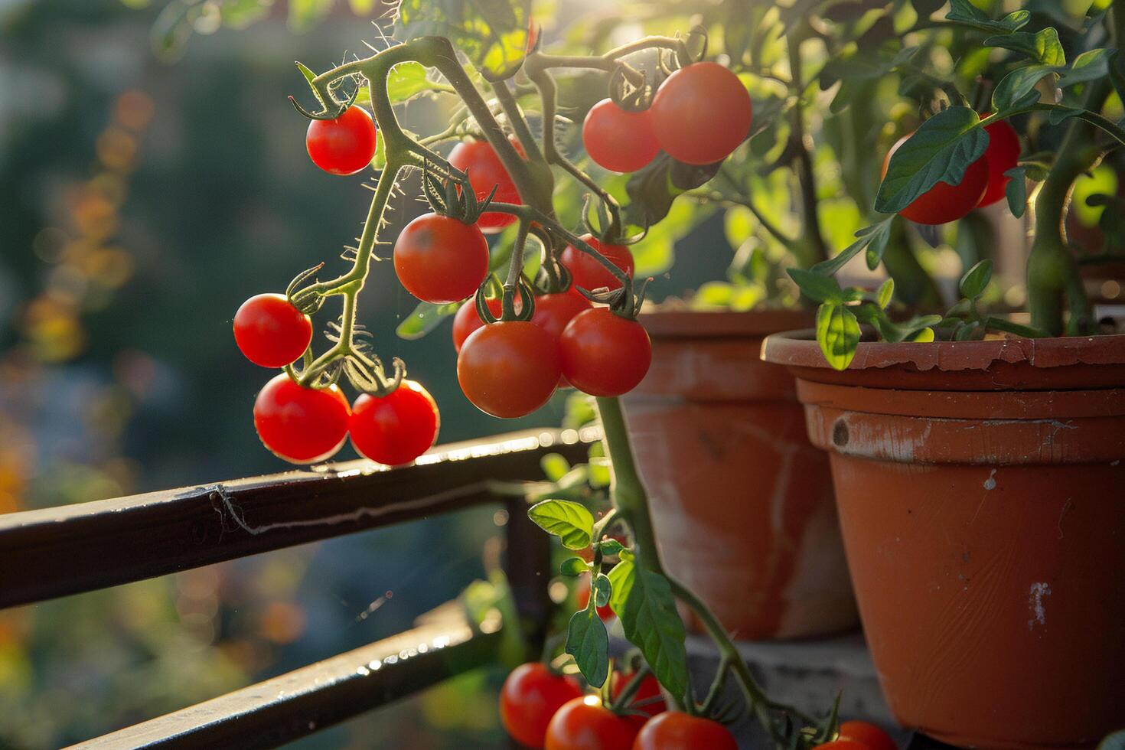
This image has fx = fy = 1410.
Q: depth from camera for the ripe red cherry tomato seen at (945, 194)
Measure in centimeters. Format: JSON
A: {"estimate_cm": 54.8}
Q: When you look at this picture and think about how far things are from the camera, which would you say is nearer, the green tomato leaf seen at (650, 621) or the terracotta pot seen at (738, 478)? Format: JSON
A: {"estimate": "green tomato leaf"}
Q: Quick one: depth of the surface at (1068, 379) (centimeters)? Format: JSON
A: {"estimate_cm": 51.6}
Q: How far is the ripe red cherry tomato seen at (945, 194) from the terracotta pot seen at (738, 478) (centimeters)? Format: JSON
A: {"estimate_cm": 18.7}
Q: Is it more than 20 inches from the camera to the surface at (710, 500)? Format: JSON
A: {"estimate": true}
